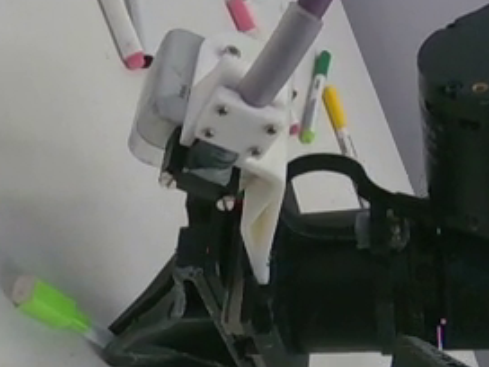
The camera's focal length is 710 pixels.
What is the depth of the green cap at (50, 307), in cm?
33.8
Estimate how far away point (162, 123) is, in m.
0.203
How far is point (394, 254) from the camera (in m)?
0.248
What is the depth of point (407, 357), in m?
0.136
